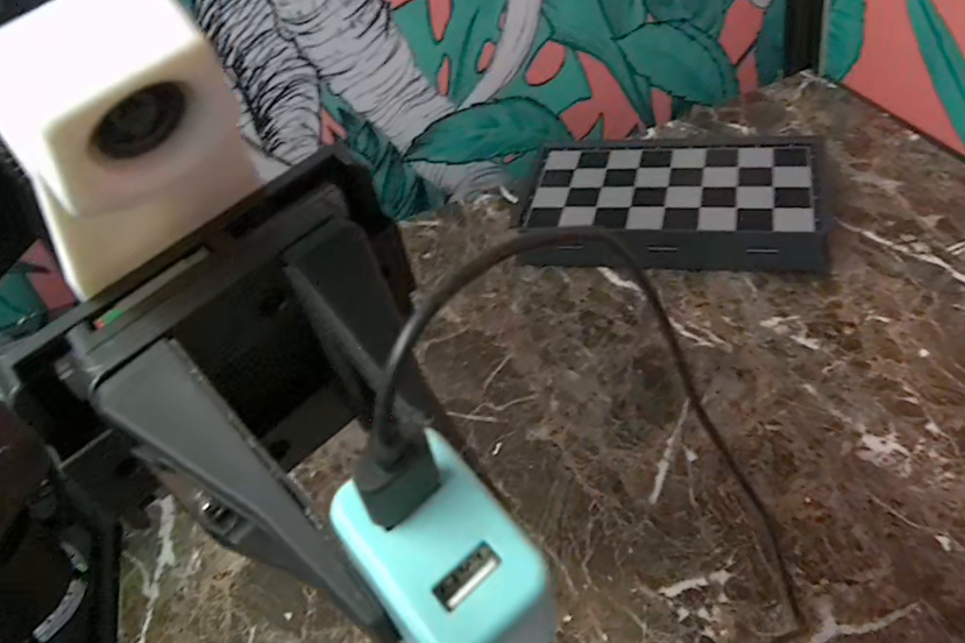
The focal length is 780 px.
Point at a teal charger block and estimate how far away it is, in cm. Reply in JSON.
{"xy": [454, 570], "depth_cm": 12.6}
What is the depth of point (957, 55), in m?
0.664
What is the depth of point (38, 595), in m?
0.448
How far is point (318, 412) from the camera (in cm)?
20.6
